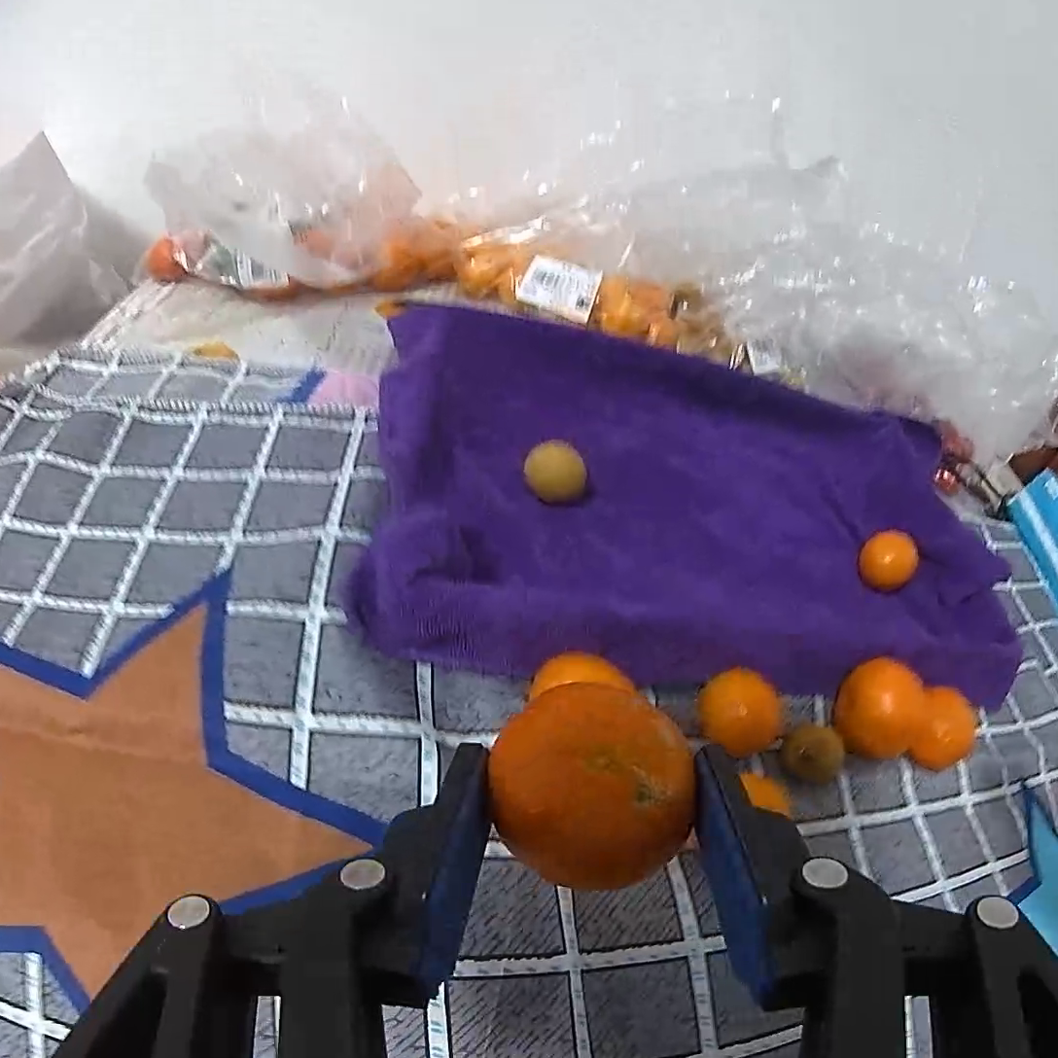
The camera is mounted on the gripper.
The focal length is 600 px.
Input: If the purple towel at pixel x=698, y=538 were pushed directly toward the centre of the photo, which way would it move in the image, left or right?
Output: left
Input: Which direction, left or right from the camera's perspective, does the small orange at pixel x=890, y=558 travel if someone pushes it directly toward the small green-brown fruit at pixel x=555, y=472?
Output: left
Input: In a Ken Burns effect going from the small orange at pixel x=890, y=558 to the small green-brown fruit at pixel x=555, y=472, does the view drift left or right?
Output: left
